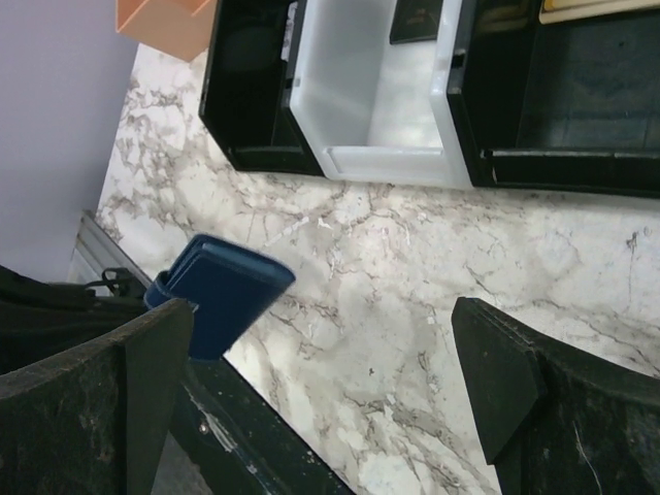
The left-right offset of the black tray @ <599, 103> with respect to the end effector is 15.4 centimeters to the right.
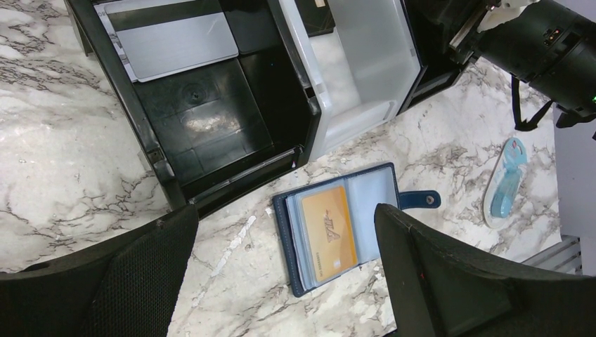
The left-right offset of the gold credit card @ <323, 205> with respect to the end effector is 3.1 centimeters to the right.
